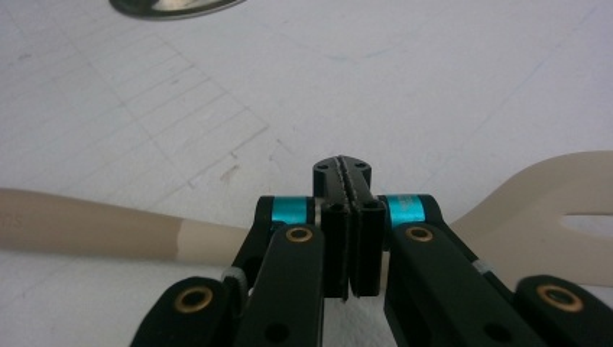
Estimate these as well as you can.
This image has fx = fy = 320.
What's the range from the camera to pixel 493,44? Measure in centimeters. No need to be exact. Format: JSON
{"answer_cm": 18}
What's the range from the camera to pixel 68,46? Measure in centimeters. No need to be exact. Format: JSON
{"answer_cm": 22}
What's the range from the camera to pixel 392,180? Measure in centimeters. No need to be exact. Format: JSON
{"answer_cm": 13}
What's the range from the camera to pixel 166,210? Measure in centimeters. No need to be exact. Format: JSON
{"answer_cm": 13}
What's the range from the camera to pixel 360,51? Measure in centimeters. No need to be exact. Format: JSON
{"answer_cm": 19}
